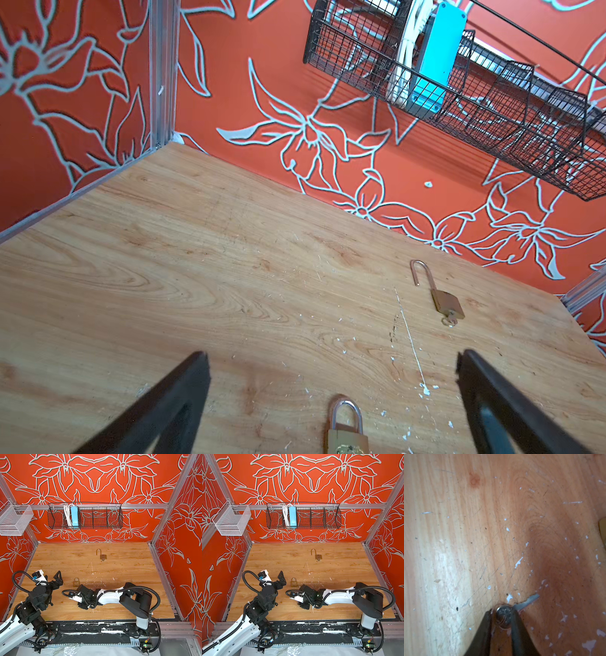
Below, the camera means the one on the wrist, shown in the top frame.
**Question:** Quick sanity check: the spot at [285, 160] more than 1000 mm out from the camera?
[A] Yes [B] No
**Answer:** [B] No

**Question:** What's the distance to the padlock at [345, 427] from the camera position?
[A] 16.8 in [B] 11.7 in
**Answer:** [B] 11.7 in

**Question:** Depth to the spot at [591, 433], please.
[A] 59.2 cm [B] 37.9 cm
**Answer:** [B] 37.9 cm

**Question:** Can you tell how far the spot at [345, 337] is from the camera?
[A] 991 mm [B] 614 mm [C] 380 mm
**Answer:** [C] 380 mm

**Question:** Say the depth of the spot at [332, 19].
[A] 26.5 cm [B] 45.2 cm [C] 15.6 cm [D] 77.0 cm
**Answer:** [B] 45.2 cm

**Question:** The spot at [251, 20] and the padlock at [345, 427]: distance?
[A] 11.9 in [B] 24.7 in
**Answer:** [B] 24.7 in

